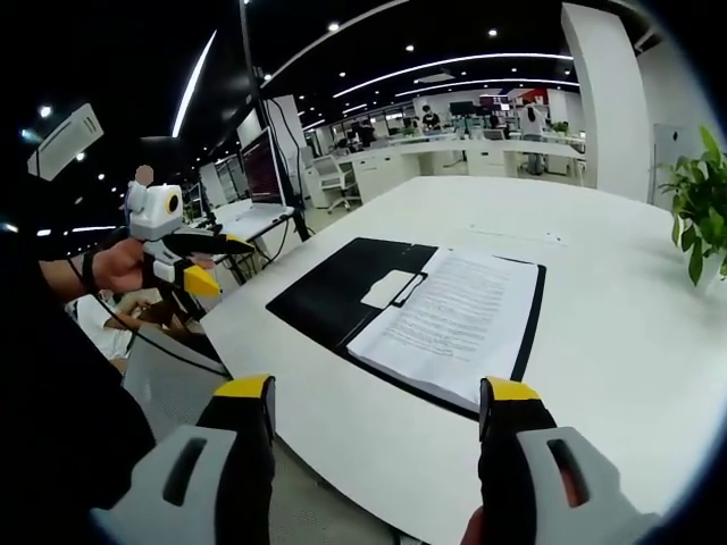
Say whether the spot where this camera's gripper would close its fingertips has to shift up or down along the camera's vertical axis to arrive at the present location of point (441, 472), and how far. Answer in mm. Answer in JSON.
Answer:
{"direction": "down", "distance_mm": 129}

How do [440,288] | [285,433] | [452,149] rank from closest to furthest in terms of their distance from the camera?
[285,433] → [440,288] → [452,149]

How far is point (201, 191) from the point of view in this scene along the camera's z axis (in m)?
1.134

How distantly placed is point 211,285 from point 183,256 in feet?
0.419

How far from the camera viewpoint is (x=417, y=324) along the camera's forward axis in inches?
13.23

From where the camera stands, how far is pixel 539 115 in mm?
2701

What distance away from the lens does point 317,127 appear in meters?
4.856

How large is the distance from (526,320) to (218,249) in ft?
1.498

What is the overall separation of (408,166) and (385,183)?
35.0cm

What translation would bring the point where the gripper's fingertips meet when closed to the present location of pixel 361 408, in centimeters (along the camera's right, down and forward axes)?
(-1.7, 9.4, 13.1)

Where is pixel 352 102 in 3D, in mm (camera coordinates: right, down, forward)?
(-479, -4261, 4707)

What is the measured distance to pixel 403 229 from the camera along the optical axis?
2.114 feet

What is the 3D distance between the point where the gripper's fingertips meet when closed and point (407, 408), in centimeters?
15.2

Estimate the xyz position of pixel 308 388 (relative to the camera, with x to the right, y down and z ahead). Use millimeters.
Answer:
(-87, 152, 296)

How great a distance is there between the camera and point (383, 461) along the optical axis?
19.5 cm

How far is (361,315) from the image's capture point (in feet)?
1.310

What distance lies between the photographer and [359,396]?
271mm

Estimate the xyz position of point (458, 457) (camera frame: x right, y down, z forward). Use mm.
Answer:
(86, 179, 179)

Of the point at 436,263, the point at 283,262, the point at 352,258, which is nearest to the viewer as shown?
the point at 436,263

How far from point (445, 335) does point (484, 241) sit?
29.5cm

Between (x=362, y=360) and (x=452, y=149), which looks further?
(x=452, y=149)

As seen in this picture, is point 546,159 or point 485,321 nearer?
point 485,321

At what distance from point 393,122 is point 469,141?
11.136ft

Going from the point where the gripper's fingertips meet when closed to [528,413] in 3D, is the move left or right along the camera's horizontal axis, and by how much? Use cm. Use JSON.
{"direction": "right", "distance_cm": 7.5}

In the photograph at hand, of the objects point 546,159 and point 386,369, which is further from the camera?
point 546,159

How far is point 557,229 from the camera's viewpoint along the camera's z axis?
465 millimetres

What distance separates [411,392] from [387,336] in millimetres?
91
